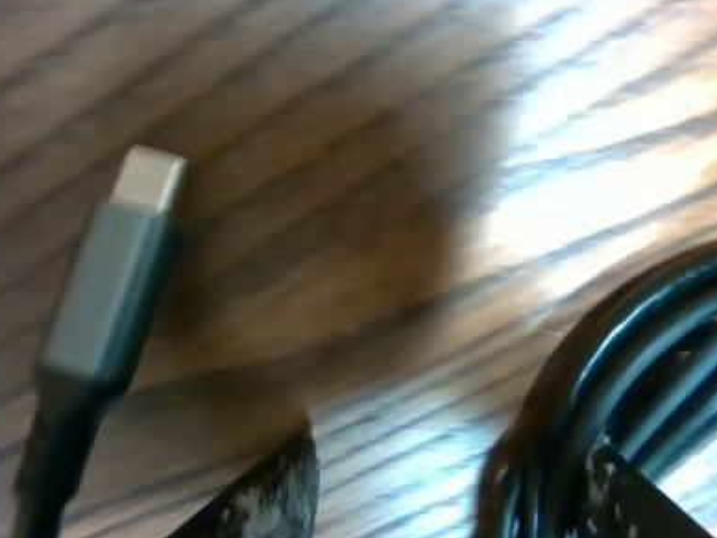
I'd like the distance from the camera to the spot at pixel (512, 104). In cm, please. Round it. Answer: I'd say 8 cm.
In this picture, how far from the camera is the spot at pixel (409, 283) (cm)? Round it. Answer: 9 cm.
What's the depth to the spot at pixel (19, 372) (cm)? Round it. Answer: 9 cm from the camera.
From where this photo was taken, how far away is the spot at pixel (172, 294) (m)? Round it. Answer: About 0.09 m.
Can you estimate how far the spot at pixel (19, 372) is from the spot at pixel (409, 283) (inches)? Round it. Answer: The distance is about 2 in.
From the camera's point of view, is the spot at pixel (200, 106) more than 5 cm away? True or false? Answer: True.
